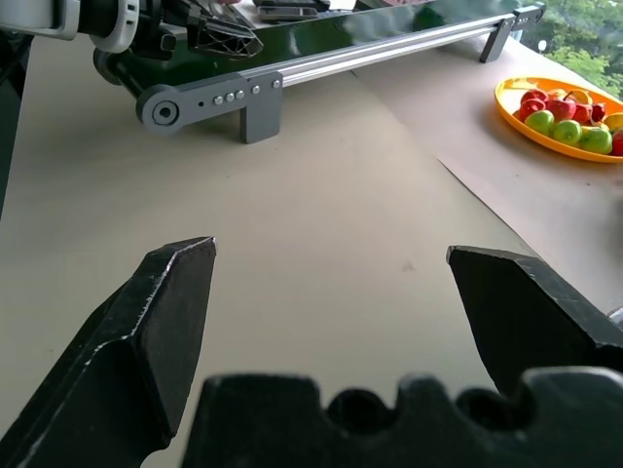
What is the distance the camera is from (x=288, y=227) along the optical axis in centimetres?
30.2

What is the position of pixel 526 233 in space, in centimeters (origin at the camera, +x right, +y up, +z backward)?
(19.1, 0.0, -33.7)

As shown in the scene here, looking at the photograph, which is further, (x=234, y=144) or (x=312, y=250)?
(x=234, y=144)

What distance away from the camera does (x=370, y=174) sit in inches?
14.48

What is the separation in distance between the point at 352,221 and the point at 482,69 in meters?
0.42

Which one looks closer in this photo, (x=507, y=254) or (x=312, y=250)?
(x=507, y=254)

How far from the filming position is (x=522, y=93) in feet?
1.72

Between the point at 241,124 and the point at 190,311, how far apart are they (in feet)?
1.00

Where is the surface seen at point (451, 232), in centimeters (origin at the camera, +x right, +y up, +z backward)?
(12.1, 0.1, -32.5)

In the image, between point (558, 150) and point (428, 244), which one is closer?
point (428, 244)

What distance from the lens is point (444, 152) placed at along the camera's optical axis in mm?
411

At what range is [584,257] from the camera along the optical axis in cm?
32.2

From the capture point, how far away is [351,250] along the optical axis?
29.5cm

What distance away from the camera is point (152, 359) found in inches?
2.40

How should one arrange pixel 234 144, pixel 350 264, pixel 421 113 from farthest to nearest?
pixel 421 113, pixel 234 144, pixel 350 264

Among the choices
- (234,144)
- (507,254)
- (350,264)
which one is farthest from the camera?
(234,144)

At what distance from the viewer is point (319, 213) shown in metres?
0.32

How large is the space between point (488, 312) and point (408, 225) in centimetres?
24.4

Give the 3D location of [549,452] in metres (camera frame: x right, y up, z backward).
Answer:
(0.026, -0.023, -0.041)

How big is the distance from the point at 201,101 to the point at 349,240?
0.16m

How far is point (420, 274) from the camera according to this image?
284 millimetres

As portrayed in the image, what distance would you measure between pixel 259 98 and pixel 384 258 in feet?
0.60

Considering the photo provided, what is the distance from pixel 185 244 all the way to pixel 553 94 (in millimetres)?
566
